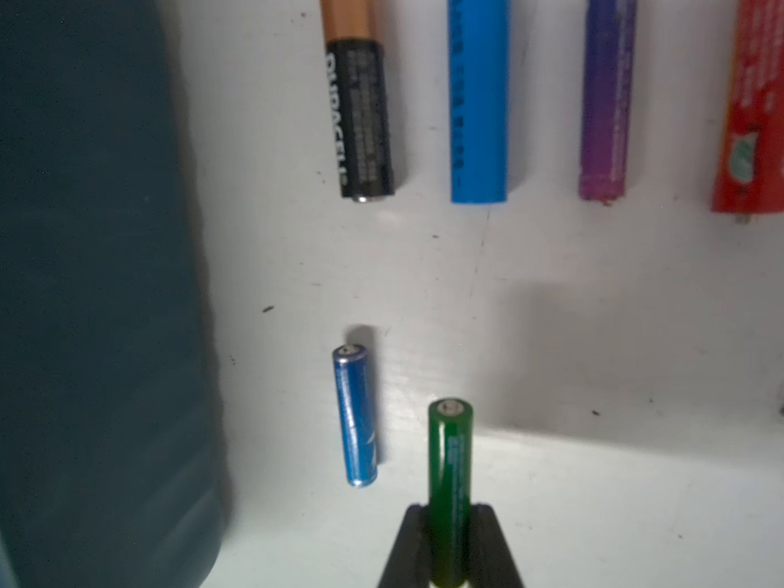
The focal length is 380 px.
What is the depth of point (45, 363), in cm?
7.6
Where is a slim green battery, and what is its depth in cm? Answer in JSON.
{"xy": [449, 460], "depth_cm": 8.2}
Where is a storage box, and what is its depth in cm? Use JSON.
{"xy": [45, 266], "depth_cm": 7.5}
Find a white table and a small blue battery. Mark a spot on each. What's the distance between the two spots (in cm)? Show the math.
White table: pixel (658, 529), depth ~ 11.5 cm
Small blue battery: pixel (356, 419), depth ~ 11.5 cm
Gap across the image ~ 9.7 cm
Depth gap = 11.5 - 11.5 = 0.0 cm
Total distance = sqrt(gap across the image**2 + depth gap**2) = sqrt(9.7**2 + 0.0**2) = 9.7 cm
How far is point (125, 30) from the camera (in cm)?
8.9
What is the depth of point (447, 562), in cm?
8.7
